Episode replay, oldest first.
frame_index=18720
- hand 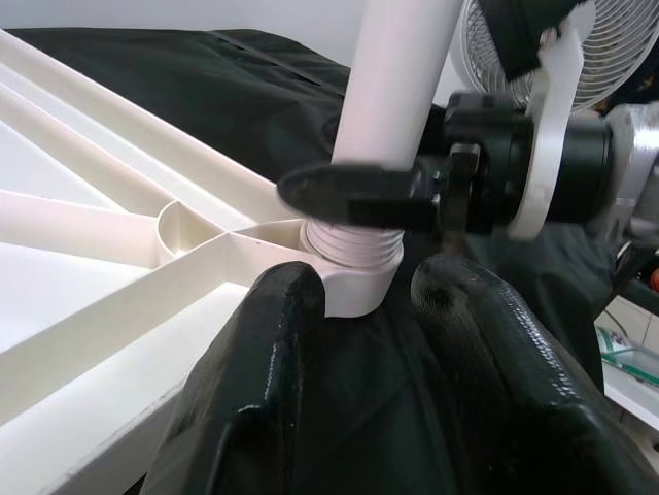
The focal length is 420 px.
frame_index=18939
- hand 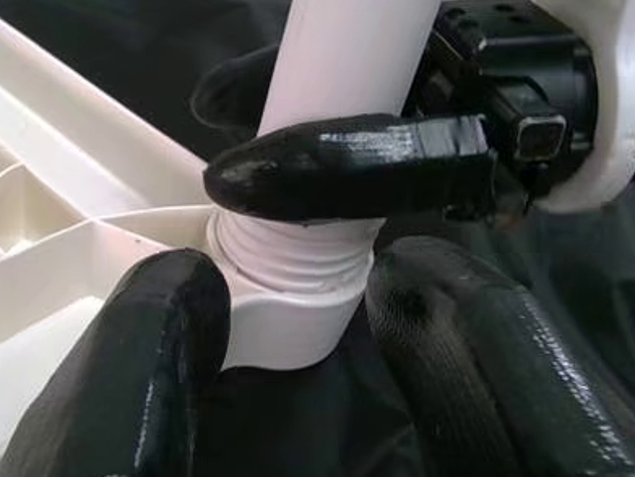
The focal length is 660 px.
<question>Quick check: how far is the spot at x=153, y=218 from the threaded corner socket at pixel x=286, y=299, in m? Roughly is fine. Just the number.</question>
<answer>0.04</answer>
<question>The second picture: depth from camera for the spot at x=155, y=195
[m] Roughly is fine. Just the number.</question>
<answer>0.22</answer>
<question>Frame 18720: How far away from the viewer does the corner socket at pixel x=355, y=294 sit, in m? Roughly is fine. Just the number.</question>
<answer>0.22</answer>
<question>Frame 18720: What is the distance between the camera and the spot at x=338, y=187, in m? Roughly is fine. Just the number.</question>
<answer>0.18</answer>
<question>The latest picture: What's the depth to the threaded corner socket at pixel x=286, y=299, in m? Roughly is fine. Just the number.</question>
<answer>0.19</answer>
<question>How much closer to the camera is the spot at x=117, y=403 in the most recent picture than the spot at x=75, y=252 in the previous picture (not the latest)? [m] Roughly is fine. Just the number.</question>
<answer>0.15</answer>
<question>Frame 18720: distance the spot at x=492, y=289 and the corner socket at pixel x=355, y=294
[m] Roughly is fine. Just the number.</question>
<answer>0.15</answer>
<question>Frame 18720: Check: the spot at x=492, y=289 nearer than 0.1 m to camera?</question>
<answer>Yep.</answer>
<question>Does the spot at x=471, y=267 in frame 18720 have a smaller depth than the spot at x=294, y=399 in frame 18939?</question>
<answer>Yep.</answer>
